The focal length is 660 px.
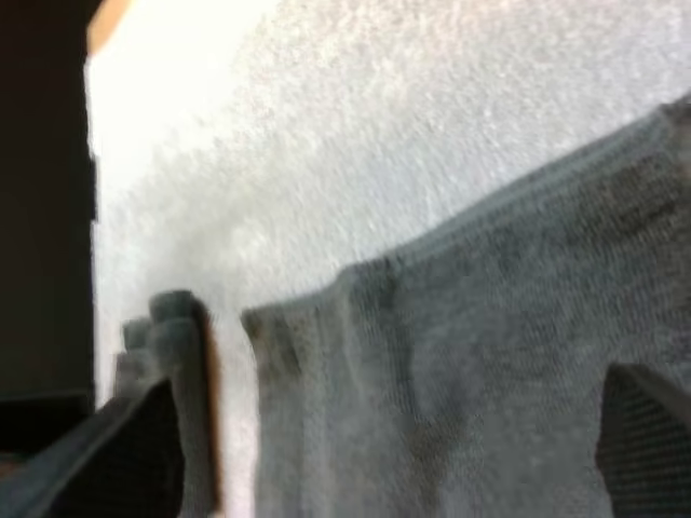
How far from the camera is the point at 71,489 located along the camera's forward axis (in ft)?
0.247

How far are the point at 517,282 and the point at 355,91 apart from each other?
0.141 meters

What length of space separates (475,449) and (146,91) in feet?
1.481

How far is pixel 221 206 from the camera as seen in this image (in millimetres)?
453

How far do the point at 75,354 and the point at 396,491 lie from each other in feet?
1.807

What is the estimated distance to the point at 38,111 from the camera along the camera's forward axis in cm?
77.0

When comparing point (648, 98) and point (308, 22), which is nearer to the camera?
point (648, 98)

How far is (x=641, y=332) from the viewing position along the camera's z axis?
210mm

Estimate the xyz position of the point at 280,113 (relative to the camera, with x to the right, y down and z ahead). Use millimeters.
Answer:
(-44, -93, 394)

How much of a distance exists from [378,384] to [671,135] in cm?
16.8

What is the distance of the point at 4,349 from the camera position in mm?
734

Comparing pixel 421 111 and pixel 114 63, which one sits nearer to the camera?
pixel 421 111

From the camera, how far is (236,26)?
0.441 metres

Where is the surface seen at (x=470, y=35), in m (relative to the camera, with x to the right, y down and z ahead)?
(0.048, -0.096, 0.271)

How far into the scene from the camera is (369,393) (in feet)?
1.041

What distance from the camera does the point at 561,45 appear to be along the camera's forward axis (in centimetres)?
23.6

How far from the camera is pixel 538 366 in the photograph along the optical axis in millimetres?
241

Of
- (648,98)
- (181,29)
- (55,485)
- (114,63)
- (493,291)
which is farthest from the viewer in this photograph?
(114,63)

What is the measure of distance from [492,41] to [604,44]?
51 mm

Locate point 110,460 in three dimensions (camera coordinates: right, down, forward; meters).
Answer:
(-0.031, 0.025, 0.085)

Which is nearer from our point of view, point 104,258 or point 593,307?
point 593,307

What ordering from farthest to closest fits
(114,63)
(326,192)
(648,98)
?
(114,63), (326,192), (648,98)

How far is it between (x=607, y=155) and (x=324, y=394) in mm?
192
